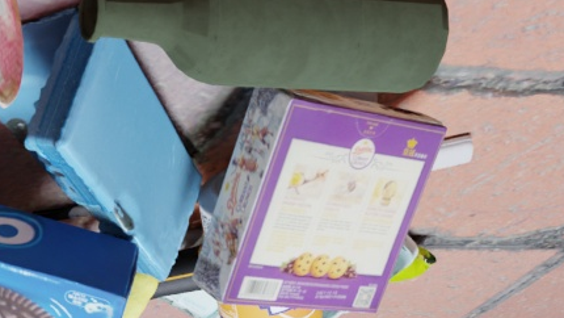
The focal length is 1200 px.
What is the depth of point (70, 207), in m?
0.910
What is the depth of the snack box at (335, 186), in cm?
81.8
